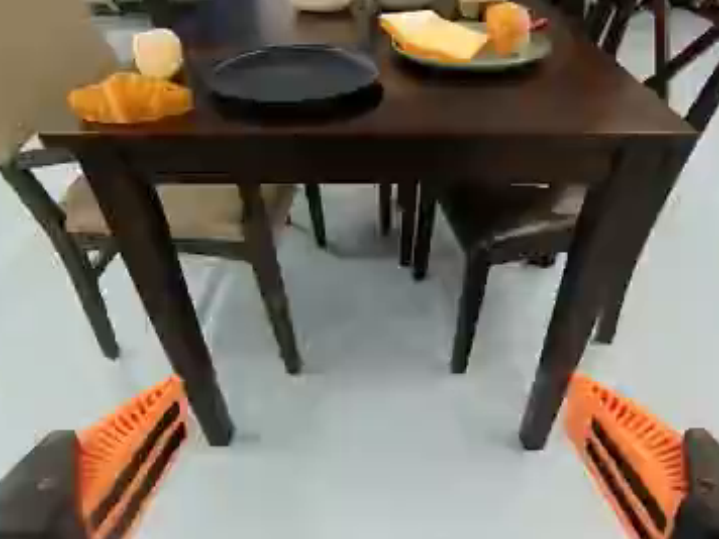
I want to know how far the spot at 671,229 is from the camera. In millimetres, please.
Around 1648 mm
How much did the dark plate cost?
Can't tell from a photo.
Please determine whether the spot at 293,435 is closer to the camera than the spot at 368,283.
Yes
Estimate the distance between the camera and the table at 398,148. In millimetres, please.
Around 594 mm
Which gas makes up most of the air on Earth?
Nitrogen.
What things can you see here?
A table, chairs, plates, bread items and gripper fingers.
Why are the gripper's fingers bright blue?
They aren't blue; they're orange.
